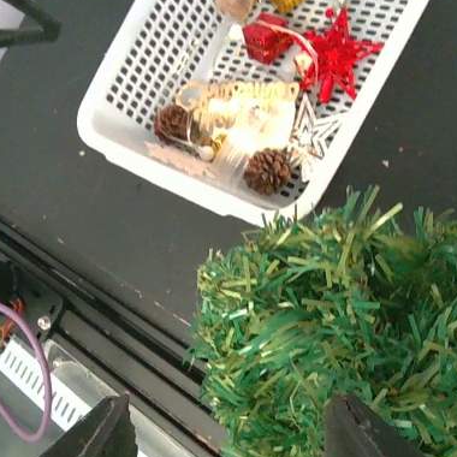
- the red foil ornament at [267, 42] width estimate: 4.6 centimeters
